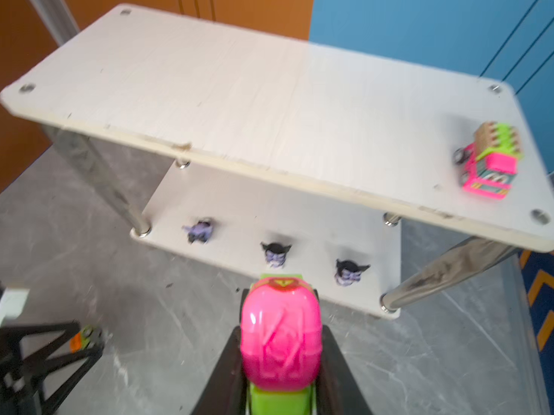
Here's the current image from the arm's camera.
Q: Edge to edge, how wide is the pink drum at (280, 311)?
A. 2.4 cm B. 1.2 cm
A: A.
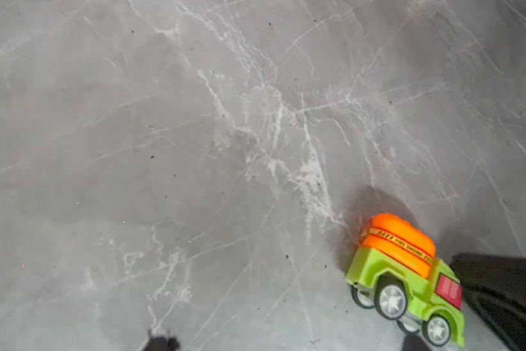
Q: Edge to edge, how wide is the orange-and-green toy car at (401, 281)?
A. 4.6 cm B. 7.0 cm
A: A.
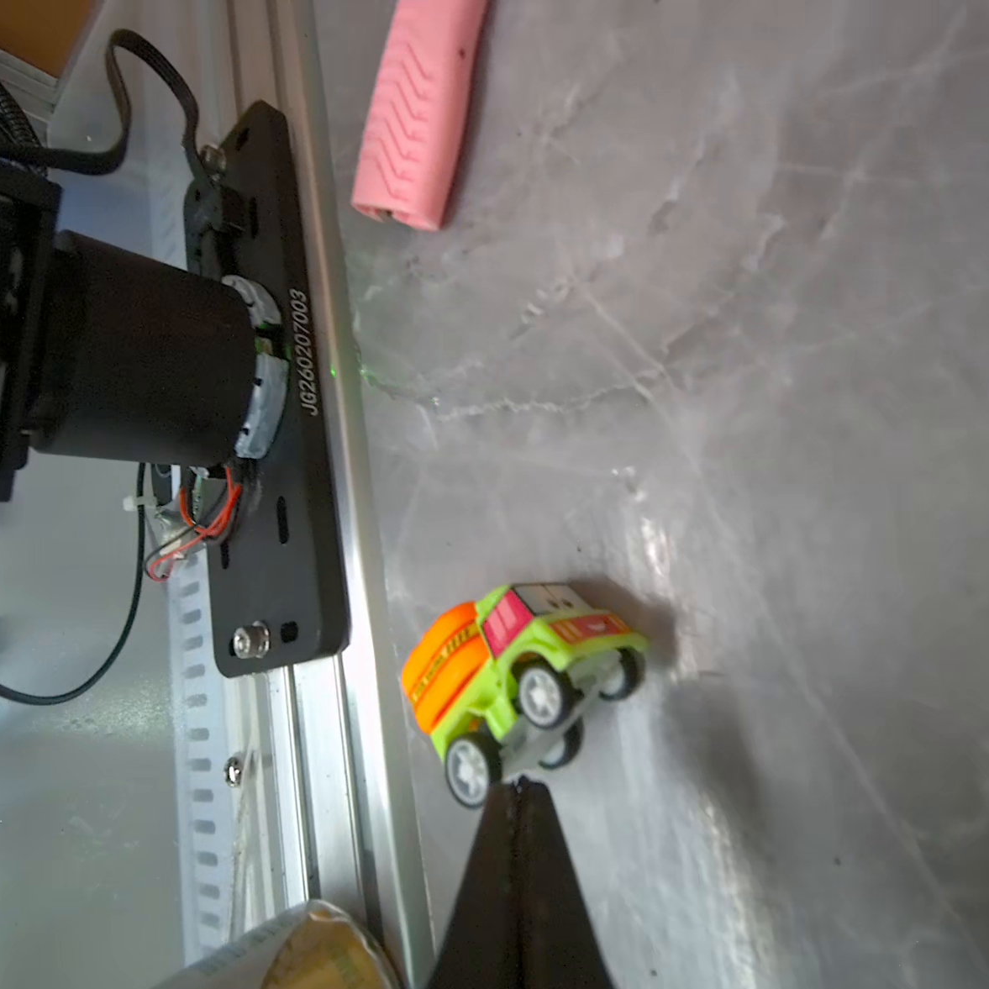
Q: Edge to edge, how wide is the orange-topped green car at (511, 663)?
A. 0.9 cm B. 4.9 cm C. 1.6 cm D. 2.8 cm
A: B.
